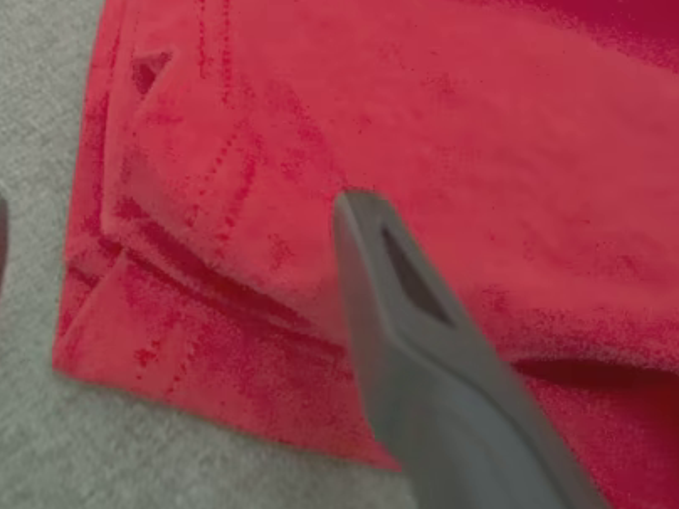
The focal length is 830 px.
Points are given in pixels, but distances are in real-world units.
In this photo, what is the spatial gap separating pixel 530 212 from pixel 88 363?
0.07 metres

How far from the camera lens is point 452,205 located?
0.420 ft

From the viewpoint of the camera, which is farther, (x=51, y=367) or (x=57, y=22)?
(x=57, y=22)

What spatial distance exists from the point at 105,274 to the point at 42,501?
0.109ft

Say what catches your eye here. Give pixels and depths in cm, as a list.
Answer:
- garment [597, 110]: 14.0 cm

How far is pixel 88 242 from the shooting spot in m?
0.13

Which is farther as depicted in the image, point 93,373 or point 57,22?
point 57,22

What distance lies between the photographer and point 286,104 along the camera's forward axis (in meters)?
0.14

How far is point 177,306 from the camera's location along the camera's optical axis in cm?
12.2

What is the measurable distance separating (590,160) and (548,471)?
75 millimetres

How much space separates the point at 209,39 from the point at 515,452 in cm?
9.5

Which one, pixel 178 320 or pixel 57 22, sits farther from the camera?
pixel 57 22

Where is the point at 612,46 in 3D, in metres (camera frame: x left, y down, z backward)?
(-0.046, -0.036, -0.150)

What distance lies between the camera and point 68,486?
0.365 ft

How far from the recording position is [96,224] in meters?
0.13

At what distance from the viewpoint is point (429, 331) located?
0.273ft

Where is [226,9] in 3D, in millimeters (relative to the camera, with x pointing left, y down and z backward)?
(21, -46, -149)

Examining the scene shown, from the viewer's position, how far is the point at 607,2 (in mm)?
151
